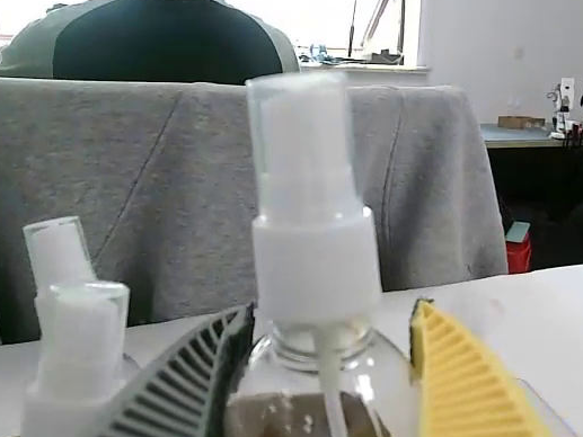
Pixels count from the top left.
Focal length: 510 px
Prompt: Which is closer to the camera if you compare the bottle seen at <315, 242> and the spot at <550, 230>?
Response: bottle seen at <315, 242>

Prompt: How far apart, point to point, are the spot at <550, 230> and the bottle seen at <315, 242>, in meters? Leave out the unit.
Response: 1.747

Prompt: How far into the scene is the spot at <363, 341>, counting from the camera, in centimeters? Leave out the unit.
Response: 10.0

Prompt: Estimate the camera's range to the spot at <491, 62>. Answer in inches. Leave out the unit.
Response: 91.6

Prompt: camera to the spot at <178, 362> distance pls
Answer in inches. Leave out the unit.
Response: 3.8

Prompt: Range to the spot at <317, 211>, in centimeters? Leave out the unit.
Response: 9.2

